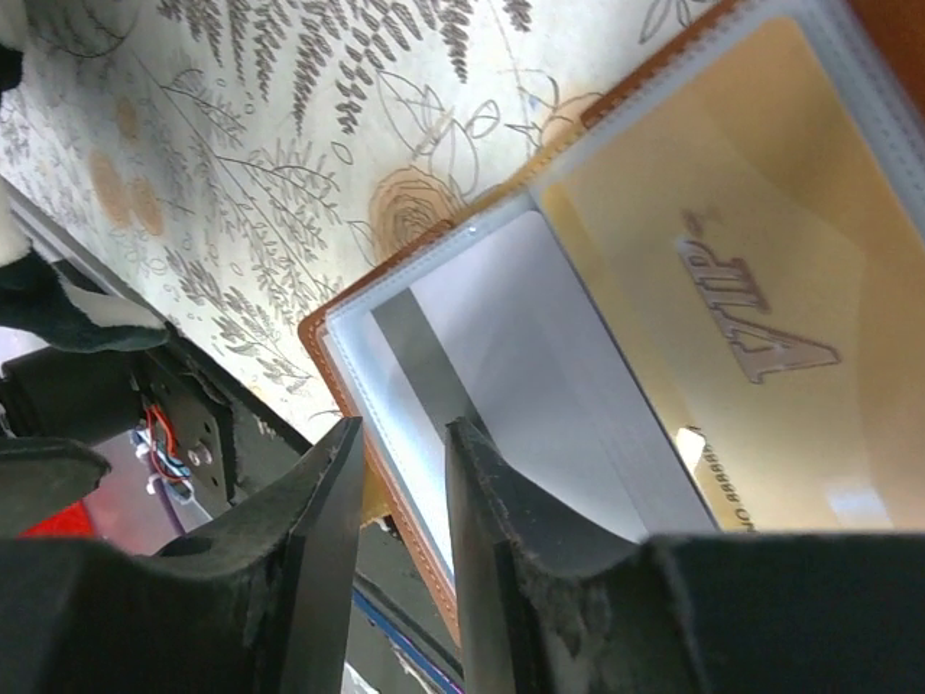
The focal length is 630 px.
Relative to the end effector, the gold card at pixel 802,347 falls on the right.
